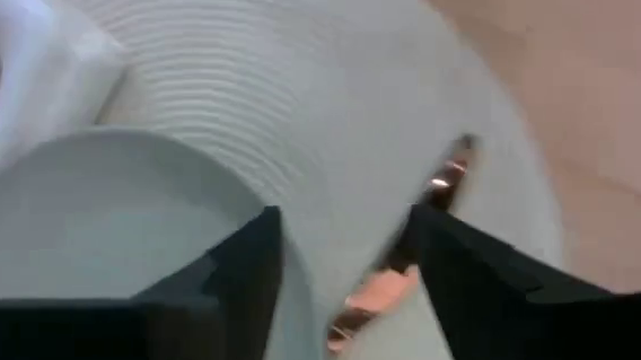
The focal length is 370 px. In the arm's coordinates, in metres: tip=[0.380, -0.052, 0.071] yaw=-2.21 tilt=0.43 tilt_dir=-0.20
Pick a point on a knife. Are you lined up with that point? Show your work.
Knife: pixel (401, 270)
Going straight down, the gripper lands at: (376, 202)
Gap right in the picture ≈ 0.012 m
Gap up in the picture ≈ -0.033 m
Picture right, in the arm's axes = (cos(yaw), sin(yaw)) = (cos(-2.21), sin(-2.21)) = (-0.597, -0.803)
Picture up, in the arm's axes = (-sin(yaw), cos(yaw)) = (0.803, -0.597)
Move = gap right · picture right + gap up · picture up = 0.012 · (-0.597, -0.803) + (-0.033) · (0.803, -0.597) = (-0.034, 0.010) m
New position = tip + move = (0.380, -0.052) + (-0.034, 0.010) = (0.346, -0.042) m
Distance to move = √((-0.034)² + 0.010²) = 0.035 m
Lined up (within 0.02 m)? 0.035 ≥ 0.02, so no
